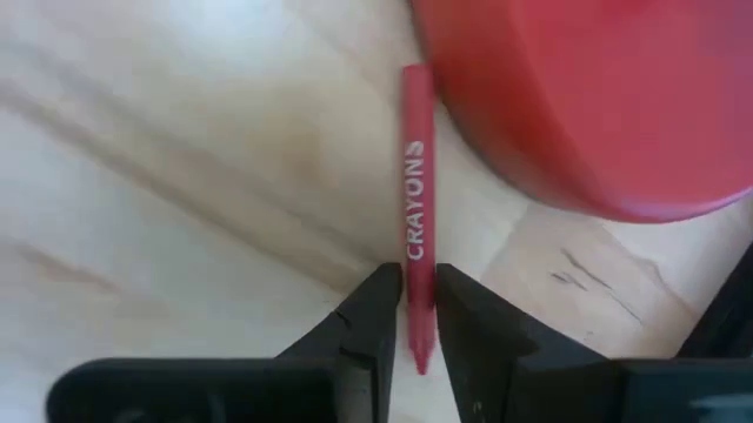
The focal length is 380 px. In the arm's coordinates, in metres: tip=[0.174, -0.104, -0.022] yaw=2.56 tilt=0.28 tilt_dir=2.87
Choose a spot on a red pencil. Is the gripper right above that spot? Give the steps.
Red pencil: pixel (417, 74)
Spot straight below the gripper: (414, 279)
Offset right in the picture ≈ -0.003 m
Offset up in the picture ≈ 0.055 m
Picture right, in the arm's axes = (cos(yaw), sin(yaw)) = (cos(2.56), sin(2.56)) = (-0.836, 0.549)
Picture up, in the arm's axes = (-sin(yaw), cos(yaw)) = (-0.549, -0.836)
Move = offset right × picture right + offset up × picture up = -0.003 × (-0.836, 0.549) + 0.055 × (-0.549, -0.836) = (-0.028, -0.048) m
Target = tip + move = (0.174, -0.104) + (-0.028, -0.048) = (0.146, -0.152) m
Length of the move = √((-0.028)² + (-0.048)²) = 0.056 m
Lined up (within 0.02 m)? 0.056 ≥ 0.02, so no
